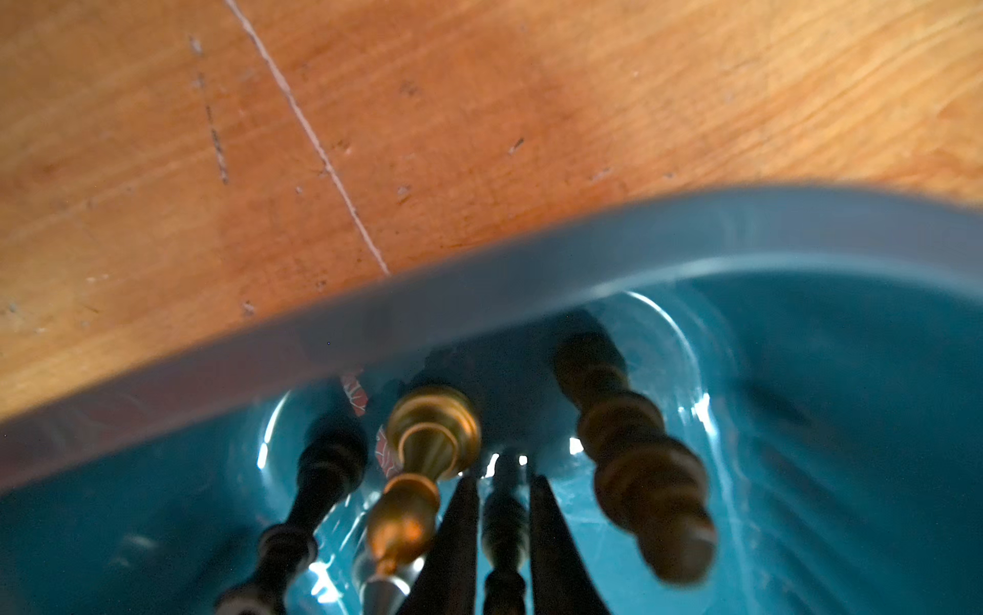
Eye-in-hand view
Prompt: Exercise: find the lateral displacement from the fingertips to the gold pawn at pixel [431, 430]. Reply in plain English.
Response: The left/right gap between the gripper fingers and the gold pawn at pixel [431, 430] measures 1.6 cm to the left.

